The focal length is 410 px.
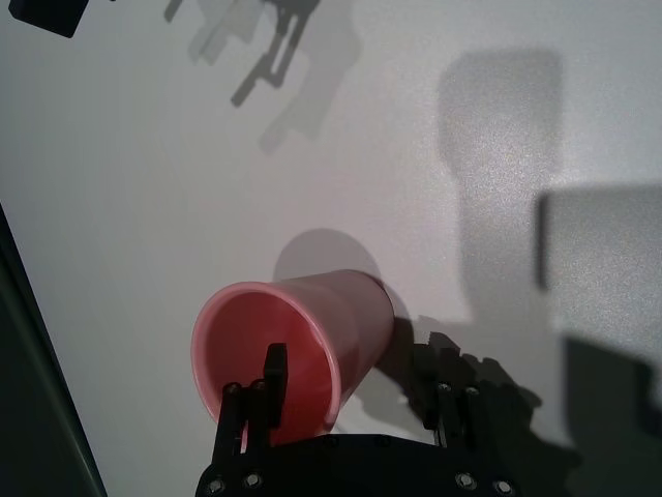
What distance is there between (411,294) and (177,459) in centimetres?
22.7

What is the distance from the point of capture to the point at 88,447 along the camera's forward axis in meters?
0.589

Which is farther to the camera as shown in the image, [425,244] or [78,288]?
[78,288]

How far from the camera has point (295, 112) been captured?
0.741 ft

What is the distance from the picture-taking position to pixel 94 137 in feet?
1.021

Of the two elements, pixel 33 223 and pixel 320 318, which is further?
pixel 33 223

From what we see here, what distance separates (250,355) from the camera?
18.3cm

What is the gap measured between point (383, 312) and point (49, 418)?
2.630ft

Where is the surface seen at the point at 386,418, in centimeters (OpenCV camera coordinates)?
(3.2, 9.2, 21.8)

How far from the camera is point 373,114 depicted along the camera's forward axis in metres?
0.205

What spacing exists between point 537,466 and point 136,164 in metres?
0.304

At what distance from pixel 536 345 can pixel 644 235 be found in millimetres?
62

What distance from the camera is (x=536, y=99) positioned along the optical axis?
0.171 meters

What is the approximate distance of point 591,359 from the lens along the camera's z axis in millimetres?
170

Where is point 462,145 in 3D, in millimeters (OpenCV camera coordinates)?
(62, -47, 186)

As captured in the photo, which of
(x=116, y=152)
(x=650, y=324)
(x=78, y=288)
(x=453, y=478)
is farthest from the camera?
(x=78, y=288)

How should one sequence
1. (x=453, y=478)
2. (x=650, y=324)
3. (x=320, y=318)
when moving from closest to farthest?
(x=453, y=478) < (x=320, y=318) < (x=650, y=324)

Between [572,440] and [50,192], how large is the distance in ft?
1.344

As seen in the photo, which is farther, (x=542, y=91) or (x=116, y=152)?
(x=116, y=152)

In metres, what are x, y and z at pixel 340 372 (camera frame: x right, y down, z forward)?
(0.004, 0.041, 0.135)

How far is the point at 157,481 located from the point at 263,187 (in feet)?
0.823

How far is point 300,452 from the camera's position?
0.354 feet

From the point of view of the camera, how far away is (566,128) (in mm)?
167
